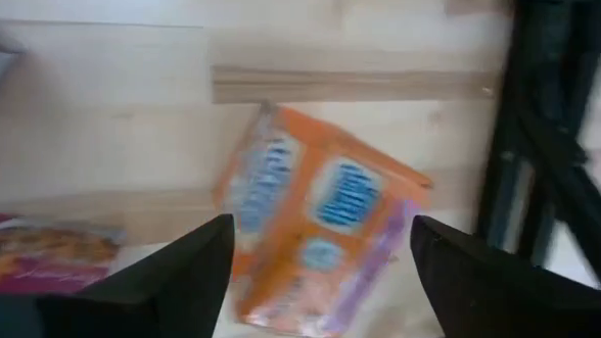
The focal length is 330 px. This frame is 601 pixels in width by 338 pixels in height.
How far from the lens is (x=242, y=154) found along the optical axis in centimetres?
20.9

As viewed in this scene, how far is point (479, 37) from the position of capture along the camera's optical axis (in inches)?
9.09

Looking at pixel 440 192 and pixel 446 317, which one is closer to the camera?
pixel 446 317

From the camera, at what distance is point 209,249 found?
8.1 cm

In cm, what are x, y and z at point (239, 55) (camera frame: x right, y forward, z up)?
(-3.6, 19.3, 6.6)

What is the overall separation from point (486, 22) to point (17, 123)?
294 millimetres

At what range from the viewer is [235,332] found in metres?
0.244

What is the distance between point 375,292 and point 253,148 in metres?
0.156

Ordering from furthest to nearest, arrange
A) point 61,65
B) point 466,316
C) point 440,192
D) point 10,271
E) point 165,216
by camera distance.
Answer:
point 440,192, point 165,216, point 61,65, point 10,271, point 466,316

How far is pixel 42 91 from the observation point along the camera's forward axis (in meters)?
0.172

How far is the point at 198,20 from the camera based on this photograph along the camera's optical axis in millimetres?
183

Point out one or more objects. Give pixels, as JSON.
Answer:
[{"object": "orange box", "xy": [316, 233]}]

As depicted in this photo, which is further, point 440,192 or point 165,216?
point 440,192

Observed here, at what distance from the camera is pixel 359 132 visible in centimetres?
22.6

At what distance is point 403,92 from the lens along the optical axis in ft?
0.744

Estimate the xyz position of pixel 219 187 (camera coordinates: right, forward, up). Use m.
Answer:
(-0.052, 0.211, -0.012)

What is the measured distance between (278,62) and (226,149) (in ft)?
0.203

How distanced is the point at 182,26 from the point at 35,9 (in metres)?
0.071
